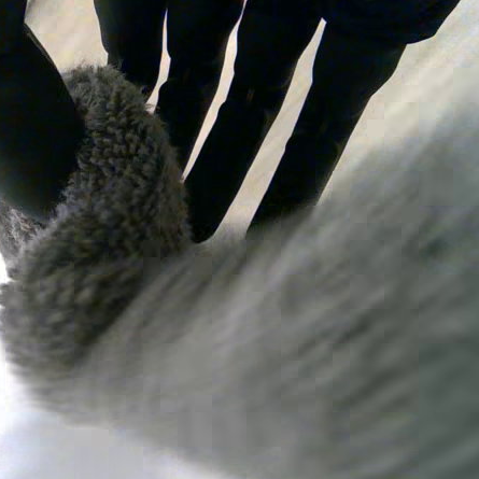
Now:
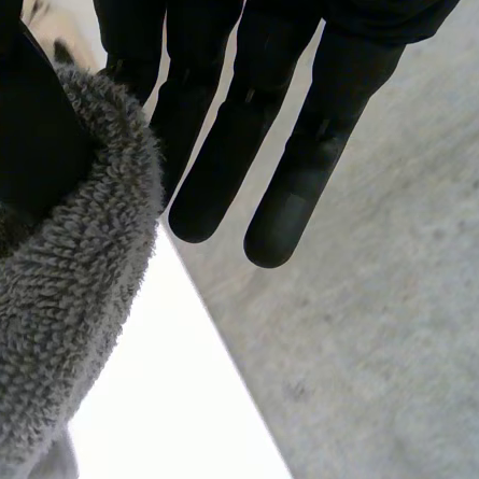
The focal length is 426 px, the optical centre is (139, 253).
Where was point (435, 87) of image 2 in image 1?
out of view
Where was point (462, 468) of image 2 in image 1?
out of view
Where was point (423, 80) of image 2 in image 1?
out of view
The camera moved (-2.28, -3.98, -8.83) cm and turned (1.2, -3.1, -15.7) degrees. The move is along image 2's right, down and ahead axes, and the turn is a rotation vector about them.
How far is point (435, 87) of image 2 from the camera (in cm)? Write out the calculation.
Match in image 1: out of view, so can't triangulate
Depth ≈ 60.5 cm
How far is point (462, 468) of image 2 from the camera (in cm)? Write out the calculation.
Match in image 1: out of view, so can't triangulate
Depth ≈ 52.5 cm
